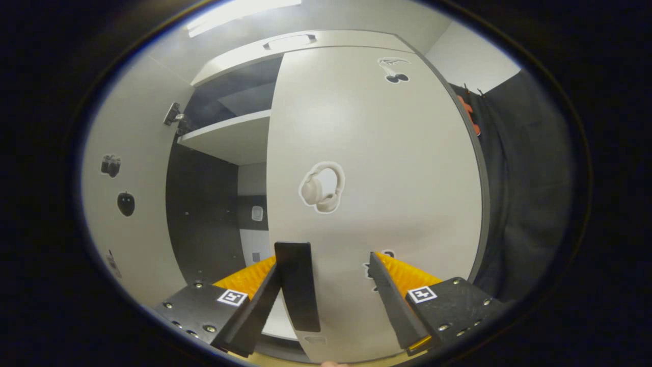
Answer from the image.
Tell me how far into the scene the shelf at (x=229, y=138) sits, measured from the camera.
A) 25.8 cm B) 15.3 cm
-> A
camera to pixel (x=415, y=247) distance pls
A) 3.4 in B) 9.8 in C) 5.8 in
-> C
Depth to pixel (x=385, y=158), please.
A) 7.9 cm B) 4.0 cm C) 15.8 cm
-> C
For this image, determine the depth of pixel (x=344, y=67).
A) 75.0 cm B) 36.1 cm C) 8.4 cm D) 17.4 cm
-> D
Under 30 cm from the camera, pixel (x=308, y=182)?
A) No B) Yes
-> B
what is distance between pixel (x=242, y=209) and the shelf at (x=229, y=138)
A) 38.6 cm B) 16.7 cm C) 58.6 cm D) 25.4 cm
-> D
